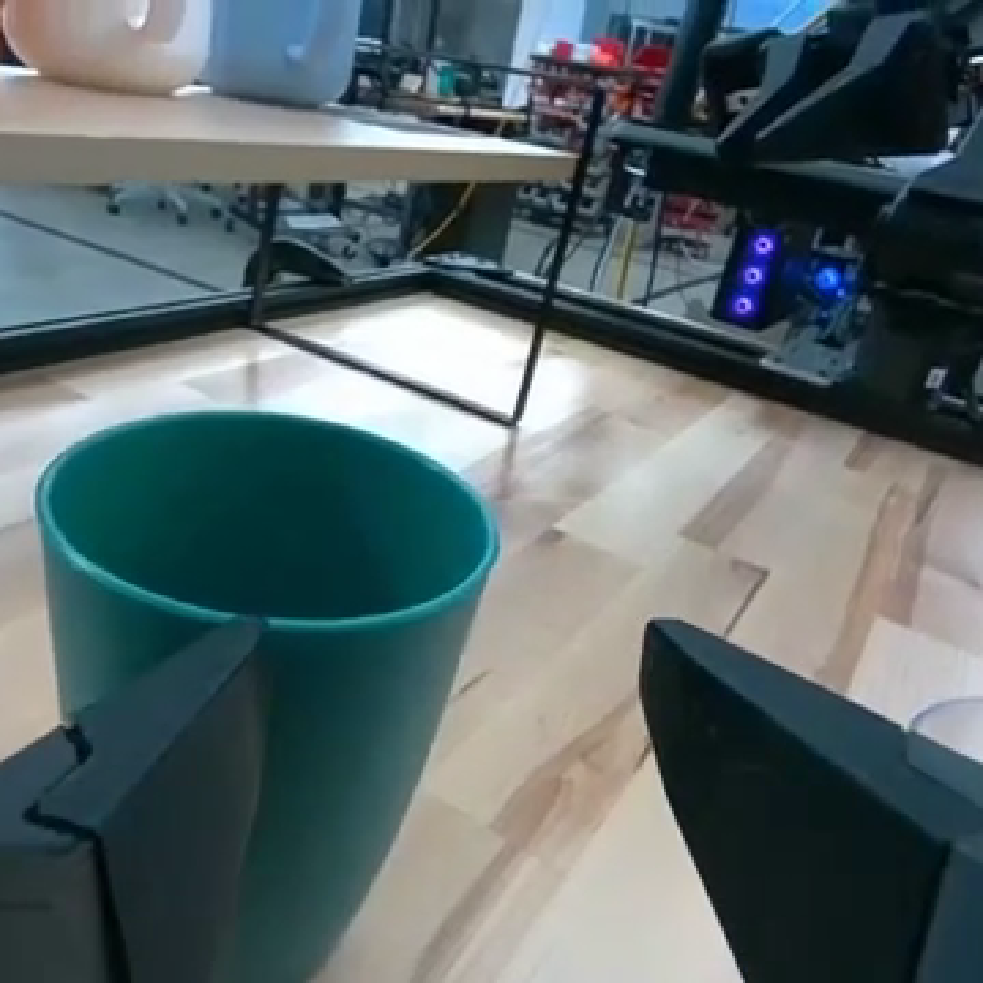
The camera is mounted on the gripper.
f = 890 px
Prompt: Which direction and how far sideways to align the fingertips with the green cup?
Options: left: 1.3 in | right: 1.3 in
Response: left: 1.3 in

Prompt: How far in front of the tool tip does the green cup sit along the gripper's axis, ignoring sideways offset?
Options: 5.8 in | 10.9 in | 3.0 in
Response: 3.0 in

